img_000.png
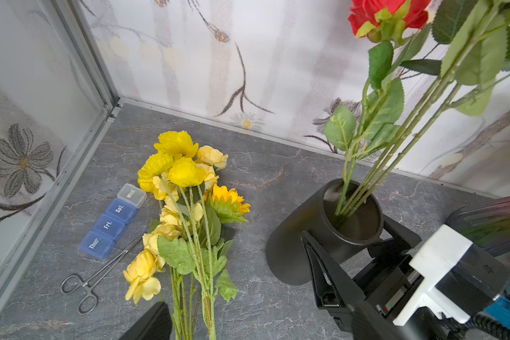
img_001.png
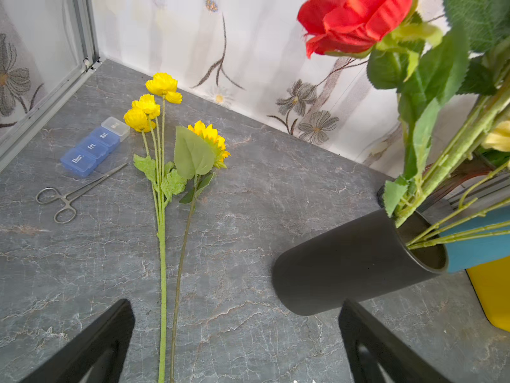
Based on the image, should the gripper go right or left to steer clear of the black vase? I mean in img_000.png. Left.
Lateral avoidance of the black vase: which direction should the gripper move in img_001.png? Left.
